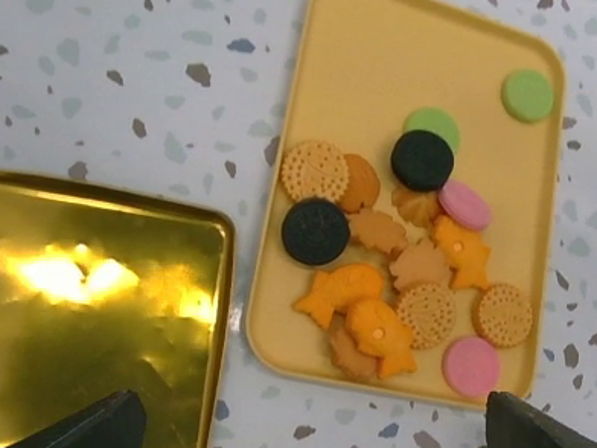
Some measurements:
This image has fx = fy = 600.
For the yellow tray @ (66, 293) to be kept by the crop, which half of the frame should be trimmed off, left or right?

right

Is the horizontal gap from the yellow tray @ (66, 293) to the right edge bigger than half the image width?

yes

